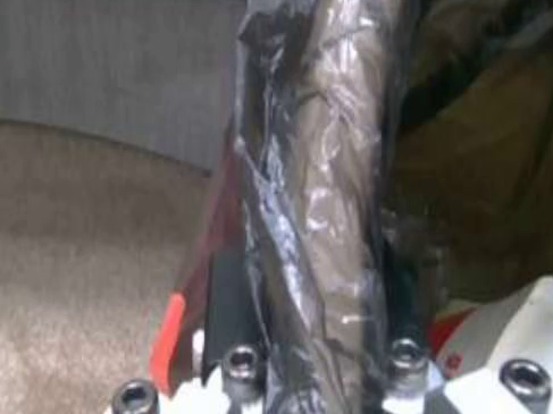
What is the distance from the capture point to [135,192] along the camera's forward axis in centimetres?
56.5

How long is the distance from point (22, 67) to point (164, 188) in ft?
0.57

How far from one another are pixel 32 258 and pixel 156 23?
0.20 metres

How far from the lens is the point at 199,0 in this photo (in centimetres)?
47.1

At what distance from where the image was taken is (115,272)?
1.681 feet

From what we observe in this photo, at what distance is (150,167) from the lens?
583 mm

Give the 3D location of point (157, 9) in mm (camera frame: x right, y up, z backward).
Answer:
(-107, 133, -490)

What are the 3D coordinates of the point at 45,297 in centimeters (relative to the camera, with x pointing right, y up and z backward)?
(-20.9, -6.2, -48.9)

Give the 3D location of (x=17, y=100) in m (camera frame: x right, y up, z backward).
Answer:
(-0.278, 0.086, -0.578)

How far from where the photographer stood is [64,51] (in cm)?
53.8

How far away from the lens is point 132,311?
0.49m

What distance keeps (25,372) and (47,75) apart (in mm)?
234

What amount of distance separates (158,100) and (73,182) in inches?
4.43

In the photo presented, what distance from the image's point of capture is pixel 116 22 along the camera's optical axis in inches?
20.03

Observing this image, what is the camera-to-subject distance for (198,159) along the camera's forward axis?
0.57 m

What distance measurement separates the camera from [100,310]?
0.49 meters
